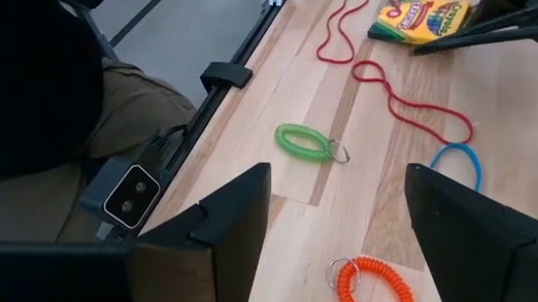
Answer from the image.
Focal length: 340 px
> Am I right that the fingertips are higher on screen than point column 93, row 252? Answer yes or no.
Yes.
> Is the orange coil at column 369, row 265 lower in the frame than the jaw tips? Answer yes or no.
Yes.
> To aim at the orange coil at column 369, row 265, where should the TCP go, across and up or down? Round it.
Right 0.04 m; down 0.13 m.
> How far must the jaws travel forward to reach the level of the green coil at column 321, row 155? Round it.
Approximately 0.18 m.
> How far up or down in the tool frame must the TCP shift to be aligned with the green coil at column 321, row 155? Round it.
Down 0.08 m.
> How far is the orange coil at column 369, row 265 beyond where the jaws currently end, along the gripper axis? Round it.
Approximately 0.10 m.
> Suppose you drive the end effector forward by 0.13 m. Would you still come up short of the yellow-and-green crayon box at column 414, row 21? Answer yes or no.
Yes.
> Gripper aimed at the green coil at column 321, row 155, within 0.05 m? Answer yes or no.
No.
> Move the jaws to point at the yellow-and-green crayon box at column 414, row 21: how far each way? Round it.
Right 0.12 m; up 0.03 m.
